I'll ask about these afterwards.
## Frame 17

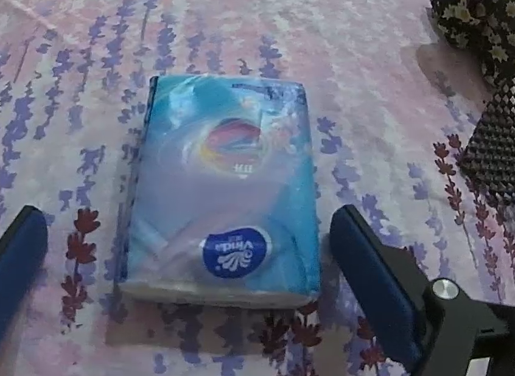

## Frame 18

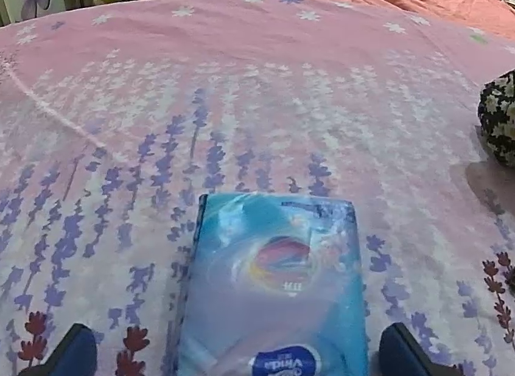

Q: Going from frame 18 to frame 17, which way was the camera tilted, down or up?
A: Down
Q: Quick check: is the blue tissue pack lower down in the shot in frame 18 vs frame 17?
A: Yes
